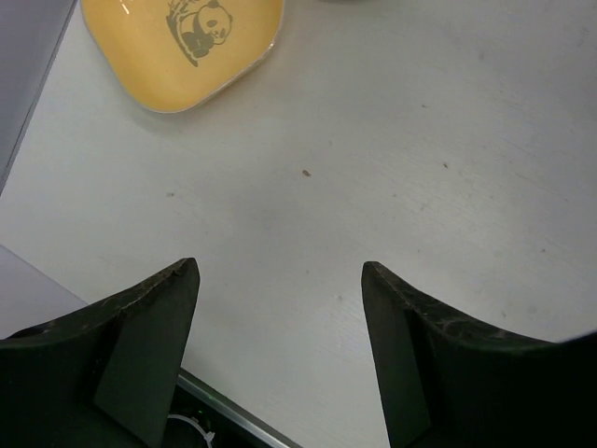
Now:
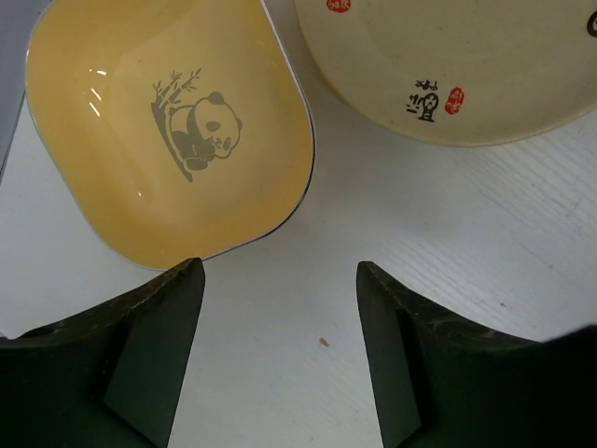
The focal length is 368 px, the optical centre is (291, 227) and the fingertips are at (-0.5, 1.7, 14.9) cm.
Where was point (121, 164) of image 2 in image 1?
[144, 61]
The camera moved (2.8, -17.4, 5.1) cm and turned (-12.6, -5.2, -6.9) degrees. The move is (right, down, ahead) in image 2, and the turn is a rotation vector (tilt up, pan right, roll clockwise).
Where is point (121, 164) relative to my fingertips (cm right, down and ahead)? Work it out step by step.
Match in image 1: (144, 61)
Lens distortion: small
Corrected for the turn = (144, 61) rotated by (12.6, 5.2, 6.9) degrees = (192, -59)
Shift in y = -59 - 164 = -223 px
Pixels from centre = -59 - 227 = -286 px
Depth = (focal length * move down - pixels from centre * move ahead) / shift = (368 * (-17.4) - (-286) * 5.1) / (-223) = (-6403.2 - (-1458.6)) / (-223) = -4944.6 / (-223) = 22.2 cm
Right of the camera = (x - centre x) * depth / focal length = (121 - 291) * 22.2 / 368 = -10.3 cm
Down from the camera = (y - centre y) * depth / focal length = (164 - 227) * 22.2 / 368 = -3.8 cm
Offset = (right, down, depth) - fingertips = (-10.3, -3.8, 22.2) - (-0.5, 1.7, 14.9) = (-9.8, -5.5, 7.3) cm
Would the fingertips close on that exact spot? no
